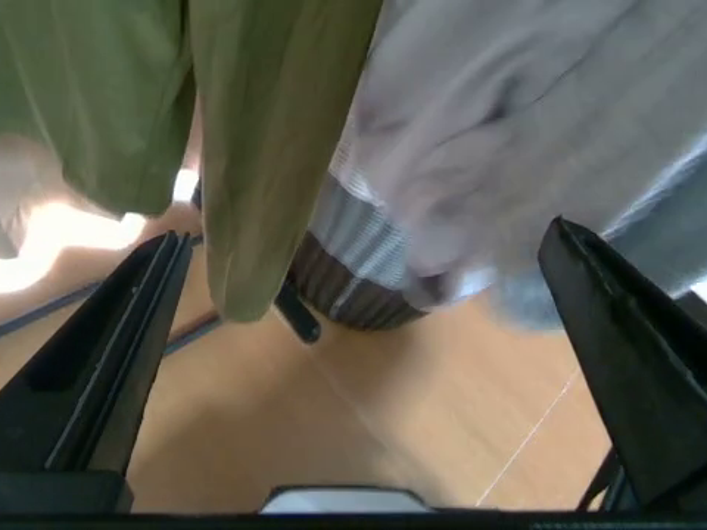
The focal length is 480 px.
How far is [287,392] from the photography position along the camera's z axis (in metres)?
0.80

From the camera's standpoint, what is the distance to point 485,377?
3.029 feet

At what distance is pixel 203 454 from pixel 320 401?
8.05 inches

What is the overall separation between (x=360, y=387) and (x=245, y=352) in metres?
0.21

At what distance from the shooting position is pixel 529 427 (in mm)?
913

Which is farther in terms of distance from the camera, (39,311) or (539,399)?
(539,399)

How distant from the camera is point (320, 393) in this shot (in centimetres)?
81.9

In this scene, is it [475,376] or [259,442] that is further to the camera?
[475,376]

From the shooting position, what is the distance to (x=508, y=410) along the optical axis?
91.1 centimetres

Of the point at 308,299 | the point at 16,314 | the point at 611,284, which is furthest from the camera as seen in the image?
the point at 308,299

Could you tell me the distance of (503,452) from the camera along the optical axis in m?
0.86

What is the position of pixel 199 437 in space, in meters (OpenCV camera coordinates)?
(-0.233, 0.260, 0.713)

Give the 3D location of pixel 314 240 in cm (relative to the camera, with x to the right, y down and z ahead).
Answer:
(-6.3, -3.9, 74.8)

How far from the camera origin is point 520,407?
0.92 m

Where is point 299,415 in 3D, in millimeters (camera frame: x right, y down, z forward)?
(-90, 247, 788)

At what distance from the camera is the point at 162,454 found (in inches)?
26.88

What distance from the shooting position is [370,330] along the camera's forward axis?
35.38 inches

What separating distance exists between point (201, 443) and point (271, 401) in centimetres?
12.9

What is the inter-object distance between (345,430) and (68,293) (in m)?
0.50

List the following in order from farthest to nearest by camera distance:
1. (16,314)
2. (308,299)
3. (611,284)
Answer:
1. (308,299)
2. (16,314)
3. (611,284)

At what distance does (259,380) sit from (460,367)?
376 mm

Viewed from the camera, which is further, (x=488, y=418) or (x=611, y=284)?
(x=488, y=418)

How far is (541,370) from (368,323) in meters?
0.38
